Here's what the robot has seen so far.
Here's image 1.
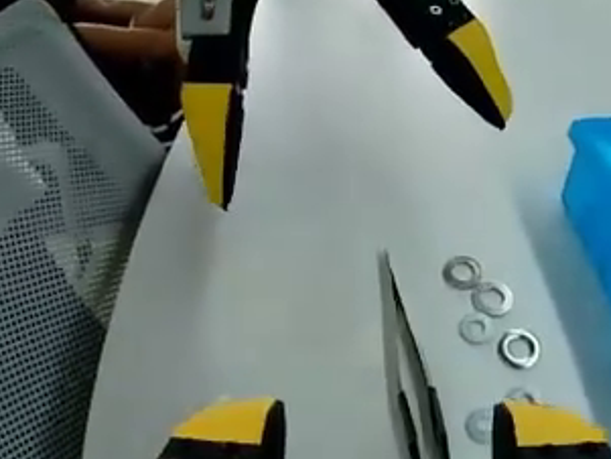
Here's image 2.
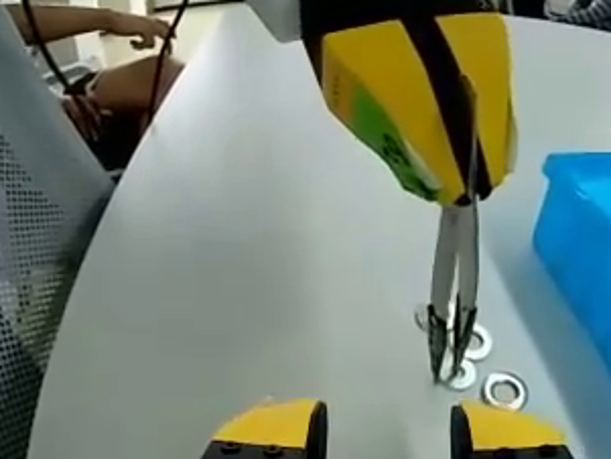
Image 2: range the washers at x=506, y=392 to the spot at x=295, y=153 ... 206 mm
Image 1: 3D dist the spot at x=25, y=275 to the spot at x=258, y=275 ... 136 mm
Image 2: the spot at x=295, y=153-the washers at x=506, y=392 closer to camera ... the washers at x=506, y=392
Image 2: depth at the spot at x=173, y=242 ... 230 mm
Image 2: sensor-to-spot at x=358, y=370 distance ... 166 mm
